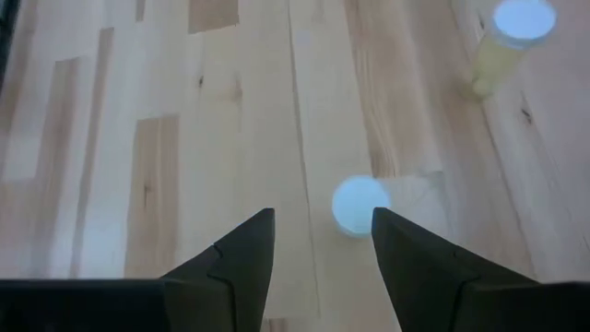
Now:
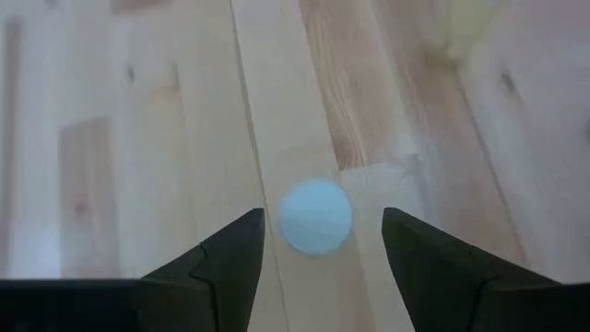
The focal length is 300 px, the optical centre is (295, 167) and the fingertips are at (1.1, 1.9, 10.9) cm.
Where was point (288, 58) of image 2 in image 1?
[336, 78]
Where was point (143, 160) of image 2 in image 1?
[205, 154]
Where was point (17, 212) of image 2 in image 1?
[94, 186]
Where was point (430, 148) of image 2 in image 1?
[455, 166]
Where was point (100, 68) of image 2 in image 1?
[175, 74]
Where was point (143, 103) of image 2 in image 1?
[209, 106]
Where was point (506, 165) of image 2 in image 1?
[521, 187]
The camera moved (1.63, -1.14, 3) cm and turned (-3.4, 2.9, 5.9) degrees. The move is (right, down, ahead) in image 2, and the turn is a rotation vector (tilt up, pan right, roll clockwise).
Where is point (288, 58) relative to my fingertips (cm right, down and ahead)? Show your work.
In image 1: (336, 78)
Lens distortion: small
Corrected for the turn = (336, 78) rotated by (3.4, -2.9, -5.9) degrees = (311, 56)
Parallax in x = 311 - 288 = 23 px
Pixels from centre = 311 - 295 = 16 px
Depth = (focal length * move right - pixels from centre * move ahead) / parallax = (300 * 1.63 - 16 * 3) / 23 = (489 - 48) / 23 = 441 / 23 = 19.2 cm
Right of the camera = (x - centre x) * depth / focal length = (288 - 295) * 19.2 / 300 = -0.4 cm
Down from the camera = (y - centre y) * depth / focal length = (58 - 167) * 19.2 / 300 = -7.0 cm
Offset = (right, down, depth) - fingertips = (-0.4, -7.0, 19.2) - (1.1, 1.9, 10.9) = (-1.5, -8.9, 8.3) cm
Would the fingertips close on that exact spot? no
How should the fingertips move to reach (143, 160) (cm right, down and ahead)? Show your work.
In image 1: (205, 154)
Lens distortion: small
Corrected for the turn = (205, 154) rotated by (3.4, -2.9, -5.9) degrees = (186, 146)
Parallax in x = 186 - 143 = 43 px
Pixels from centre = 186 - 295 = -109 px
Depth = (focal length * move right - pixels from centre * move ahead) / parallax = (300 * 1.63 - (-109) * 3) / 43 = (489 - (-327)) / 43 = 816 / 43 = 19.0 cm
Right of the camera = (x - centre x) * depth / focal length = (143 - 295) * 19.0 / 300 = -9.6 cm
Down from the camera = (y - centre y) * depth / focal length = (160 - 167) * 19.0 / 300 = -0.4 cm
Offset = (right, down, depth) - fingertips = (-9.6, -0.4, 19.0) - (1.1, 1.9, 10.9) = (-10.7, -2.3, 8.1) cm
Would the fingertips close on that exact spot? no
